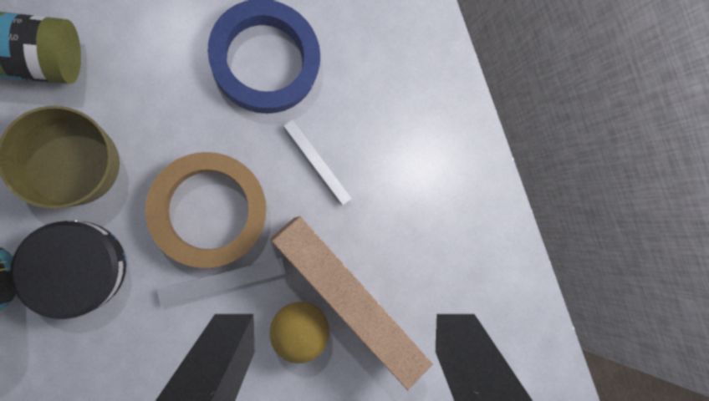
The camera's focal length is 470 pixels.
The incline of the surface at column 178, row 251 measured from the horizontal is 0 degrees.
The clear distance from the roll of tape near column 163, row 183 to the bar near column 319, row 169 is 0.054 m.
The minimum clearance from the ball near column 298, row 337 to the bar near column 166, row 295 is 0.030 m.
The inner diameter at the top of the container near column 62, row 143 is 0.084 m.
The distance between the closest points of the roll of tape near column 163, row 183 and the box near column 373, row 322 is 0.011 m.
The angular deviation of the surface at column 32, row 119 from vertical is 6 degrees.
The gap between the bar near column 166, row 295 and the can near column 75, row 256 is 0.031 m.
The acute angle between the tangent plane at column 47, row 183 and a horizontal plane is 0 degrees.
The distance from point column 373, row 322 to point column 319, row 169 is 0.162 m.
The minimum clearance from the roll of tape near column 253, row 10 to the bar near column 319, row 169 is 0.014 m.
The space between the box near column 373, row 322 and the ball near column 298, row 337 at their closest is 0.009 m.
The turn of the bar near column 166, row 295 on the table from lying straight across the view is 14 degrees.
